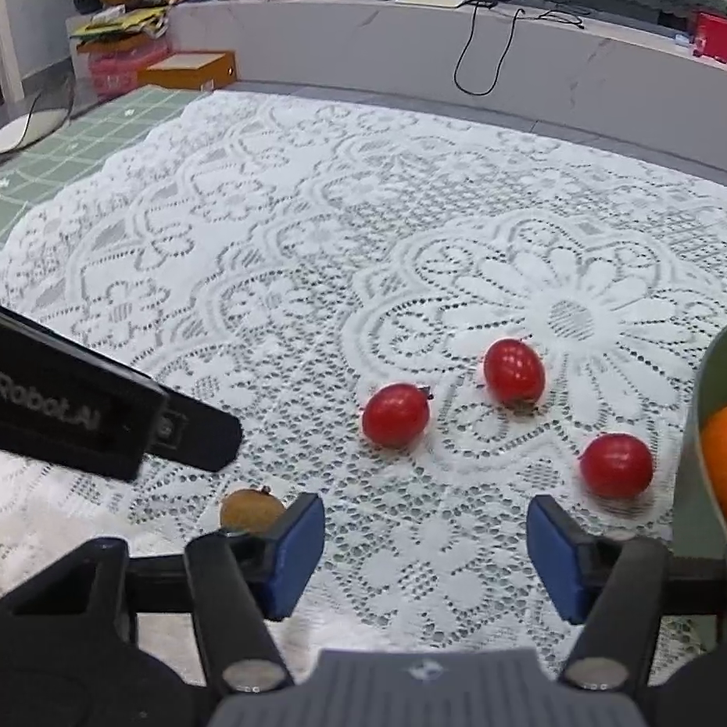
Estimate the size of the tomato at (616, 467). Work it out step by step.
Real size ≈ 2.8 cm
Edge pixels: (616, 433), (616, 498)
Size in the image = 498 - 433 = 65 px
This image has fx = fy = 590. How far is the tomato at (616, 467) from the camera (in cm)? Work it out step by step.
Distance = focal length * real size / size in the image = 590 * 2.8 / 65 = 25.4 cm
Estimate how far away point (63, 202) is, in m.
0.42
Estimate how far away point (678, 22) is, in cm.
150.5
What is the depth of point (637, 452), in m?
0.24
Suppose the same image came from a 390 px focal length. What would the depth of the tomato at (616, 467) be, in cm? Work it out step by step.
Distance = focal length * real size / size in the image = 390 * 2.8 / 65 = 16.8 cm
